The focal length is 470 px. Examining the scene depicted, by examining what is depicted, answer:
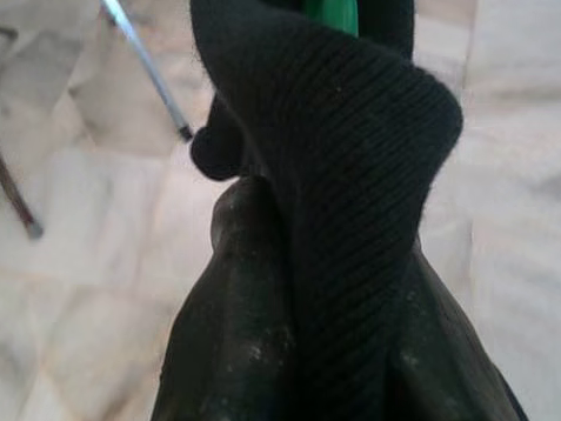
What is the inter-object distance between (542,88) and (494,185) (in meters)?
0.255

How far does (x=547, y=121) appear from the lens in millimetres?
910

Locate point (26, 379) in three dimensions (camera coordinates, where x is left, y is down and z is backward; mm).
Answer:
(414, 275, -766)

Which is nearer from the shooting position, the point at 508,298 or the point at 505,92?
the point at 508,298

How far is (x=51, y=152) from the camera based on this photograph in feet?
3.087

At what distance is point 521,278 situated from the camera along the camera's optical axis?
78.5 centimetres

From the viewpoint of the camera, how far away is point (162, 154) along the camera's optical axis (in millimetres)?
927

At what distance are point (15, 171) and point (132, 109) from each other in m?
0.262

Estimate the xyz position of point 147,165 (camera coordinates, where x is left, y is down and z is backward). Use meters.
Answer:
(0.262, -0.089, -0.917)

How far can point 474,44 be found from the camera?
1.006 m

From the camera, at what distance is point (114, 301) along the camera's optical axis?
80.9 cm

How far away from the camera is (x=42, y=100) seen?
100.7 cm

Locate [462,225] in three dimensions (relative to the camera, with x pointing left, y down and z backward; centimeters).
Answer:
(-31.9, 2.6, -83.2)

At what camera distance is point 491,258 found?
2.637ft

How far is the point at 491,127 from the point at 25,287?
916 mm

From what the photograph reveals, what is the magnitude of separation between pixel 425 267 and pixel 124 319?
80.3cm

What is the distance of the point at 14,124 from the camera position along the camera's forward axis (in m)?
0.981

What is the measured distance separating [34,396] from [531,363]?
0.770 meters

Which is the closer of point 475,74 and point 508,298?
point 508,298

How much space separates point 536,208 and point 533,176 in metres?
0.065

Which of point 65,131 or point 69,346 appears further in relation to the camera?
point 65,131
